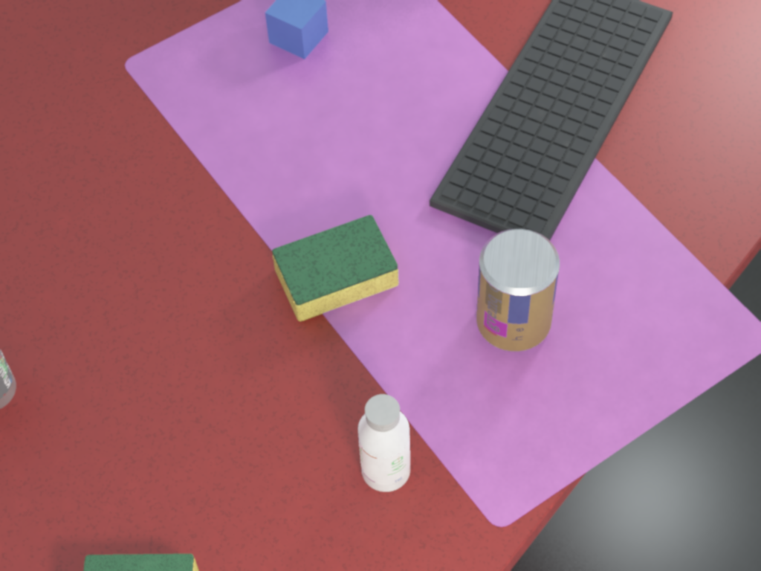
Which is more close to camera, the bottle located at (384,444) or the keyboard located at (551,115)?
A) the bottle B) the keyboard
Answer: A
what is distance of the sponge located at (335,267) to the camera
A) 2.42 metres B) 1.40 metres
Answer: B
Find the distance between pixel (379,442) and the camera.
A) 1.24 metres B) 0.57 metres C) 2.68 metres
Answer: A
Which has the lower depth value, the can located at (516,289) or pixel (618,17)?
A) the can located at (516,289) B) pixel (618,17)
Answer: A
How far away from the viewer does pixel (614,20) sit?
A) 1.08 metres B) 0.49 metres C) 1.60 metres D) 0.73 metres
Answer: C
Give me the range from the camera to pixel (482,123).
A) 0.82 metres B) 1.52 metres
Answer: B
